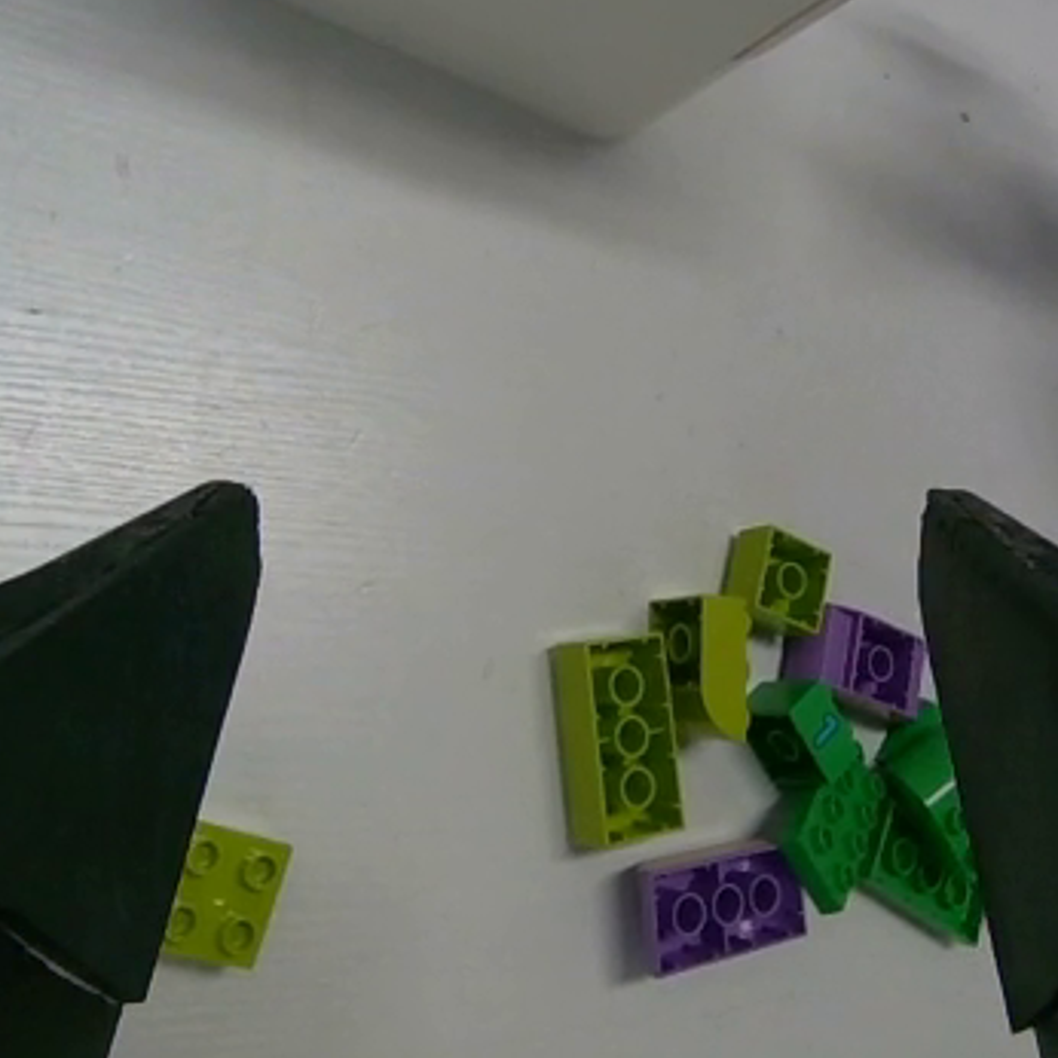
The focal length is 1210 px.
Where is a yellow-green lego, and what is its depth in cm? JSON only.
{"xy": [610, 686], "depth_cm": 38.5}
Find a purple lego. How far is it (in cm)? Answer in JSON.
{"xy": [726, 900], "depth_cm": 39.6}
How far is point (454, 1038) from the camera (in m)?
0.353
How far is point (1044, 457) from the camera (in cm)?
57.6
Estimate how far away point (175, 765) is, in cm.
12.4
